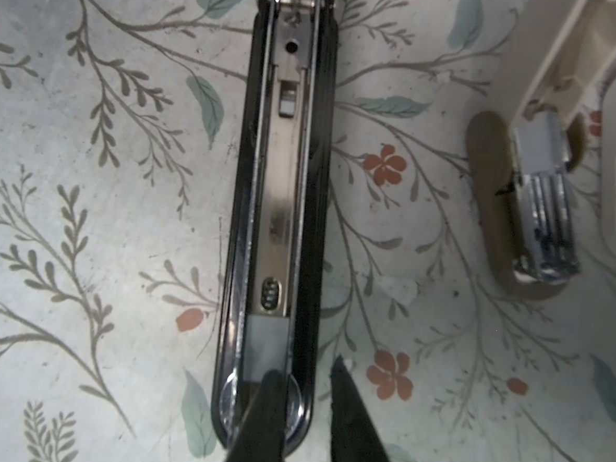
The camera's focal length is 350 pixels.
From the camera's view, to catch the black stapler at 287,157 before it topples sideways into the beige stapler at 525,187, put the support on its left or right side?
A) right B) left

A)

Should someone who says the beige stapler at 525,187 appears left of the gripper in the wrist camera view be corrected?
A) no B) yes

B)

